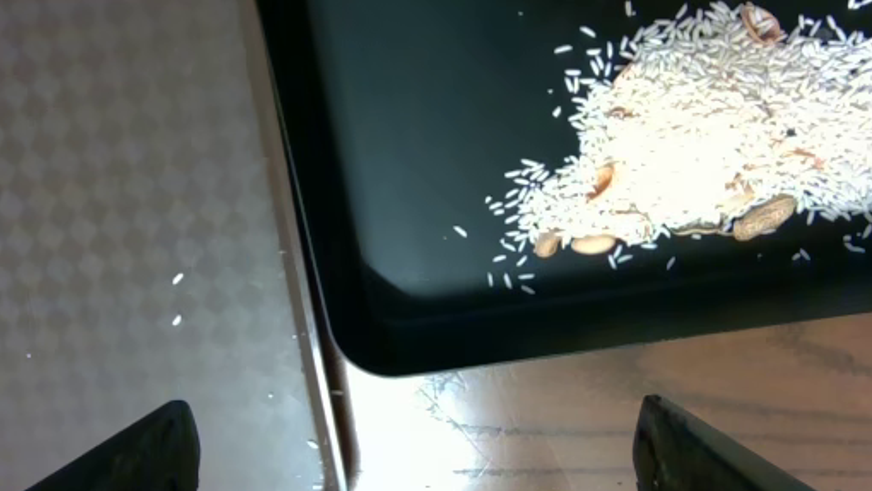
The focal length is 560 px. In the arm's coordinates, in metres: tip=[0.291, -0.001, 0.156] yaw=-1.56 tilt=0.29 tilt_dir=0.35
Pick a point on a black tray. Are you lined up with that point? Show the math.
Black tray: pixel (416, 26)
Spot straight below the gripper: (441, 263)
Gap right in the image ≈ -0.012 m
Gap up in the image ≈ 0.104 m
Image right, in the arm's axes = (cos(yaw), sin(yaw)) = (cos(-1.56), sin(-1.56)) = (0.011, -1.000)
Image up, in the arm's axes = (-sin(yaw), cos(yaw)) = (1.000, 0.011)
Move = gap right × image right + gap up × image up = -0.012 × (0.011, -1.000) + 0.104 × (1.000, 0.011) = (0.104, 0.013) m
New position = tip + move = (0.291, -0.001) + (0.104, 0.013) = (0.395, 0.012) m
Distance to move = √(0.104² + 0.013²) = 0.105 m
Lined up (within 0.02 m)? 0.105 ≥ 0.02, so no
